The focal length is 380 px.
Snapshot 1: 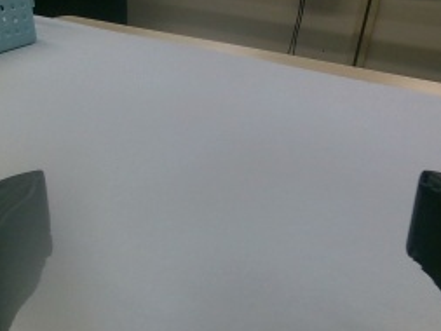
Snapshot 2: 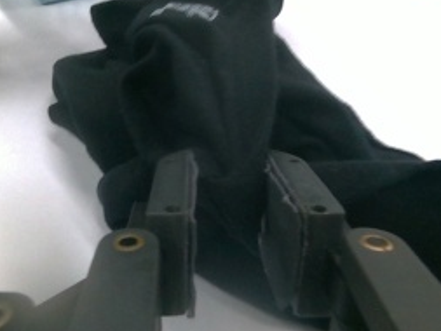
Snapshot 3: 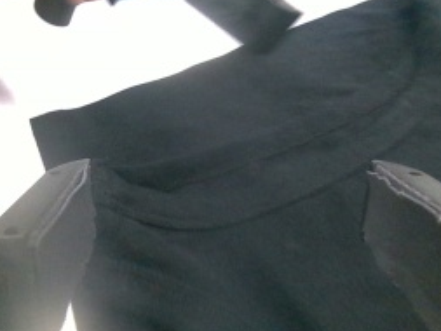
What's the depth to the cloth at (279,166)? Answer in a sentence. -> By my estimate, the cloth at (279,166) is 0.193 m from the camera.
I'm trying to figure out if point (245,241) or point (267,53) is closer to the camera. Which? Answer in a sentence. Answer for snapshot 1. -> For point (245,241) versus point (267,53), closer to the camera is point (245,241).
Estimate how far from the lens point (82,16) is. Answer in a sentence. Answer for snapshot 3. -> Point (82,16) is at a depth of 0.295 m.
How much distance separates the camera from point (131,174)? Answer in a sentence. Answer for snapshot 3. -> The picture puts point (131,174) at a depth of 0.190 m.
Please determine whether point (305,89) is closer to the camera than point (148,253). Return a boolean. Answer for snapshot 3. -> false
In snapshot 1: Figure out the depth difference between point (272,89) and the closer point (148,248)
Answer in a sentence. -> With point (148,248) set to zero depth, point (272,89) sits at 0.196 m.
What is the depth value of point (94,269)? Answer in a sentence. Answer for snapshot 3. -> The distance between the lens and point (94,269) is 0.159 m.
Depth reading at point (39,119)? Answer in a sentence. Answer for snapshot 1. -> Point (39,119) lies at roughly 0.331 m from the camera.
